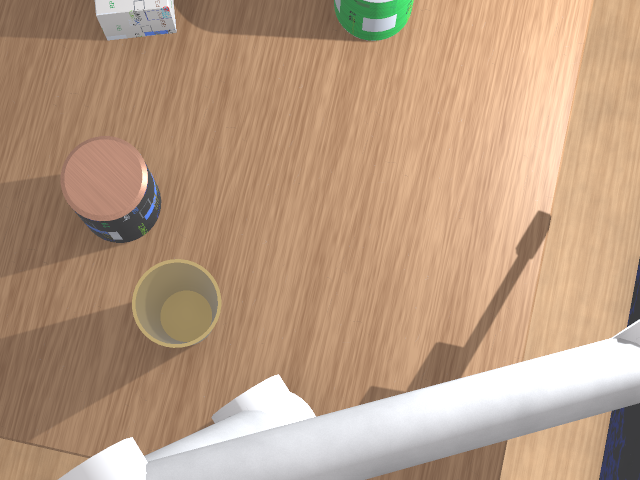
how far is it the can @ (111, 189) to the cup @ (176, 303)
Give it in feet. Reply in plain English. Between the can @ (111, 189) and the cup @ (176, 303), the distance is 0.5 feet.
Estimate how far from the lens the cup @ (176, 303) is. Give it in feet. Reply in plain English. In camera coordinates, the cup @ (176, 303) has a depth of 4.1 feet.
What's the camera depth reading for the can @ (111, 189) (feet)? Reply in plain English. The can @ (111, 189) lies at roughly 3.8 feet from the camera.
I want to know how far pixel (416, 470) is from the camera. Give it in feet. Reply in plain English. Seen from the camera, pixel (416, 470) lies at a depth of 4.0 feet.
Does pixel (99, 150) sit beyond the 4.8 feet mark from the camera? no
